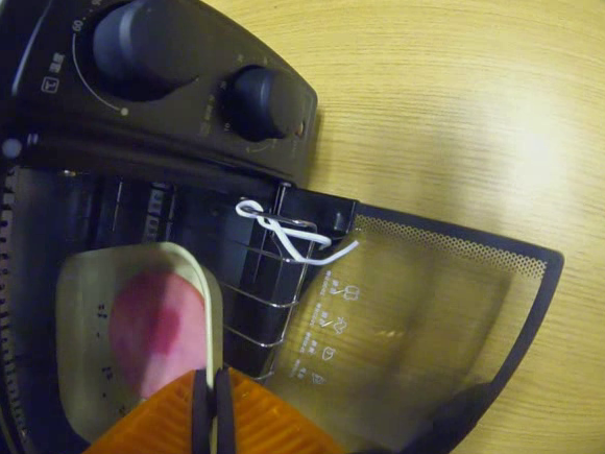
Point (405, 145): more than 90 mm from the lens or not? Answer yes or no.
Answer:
yes
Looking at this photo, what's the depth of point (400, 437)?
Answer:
17.9 cm
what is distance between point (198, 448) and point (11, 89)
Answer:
12.7 cm
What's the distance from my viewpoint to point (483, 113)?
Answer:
17.3 cm
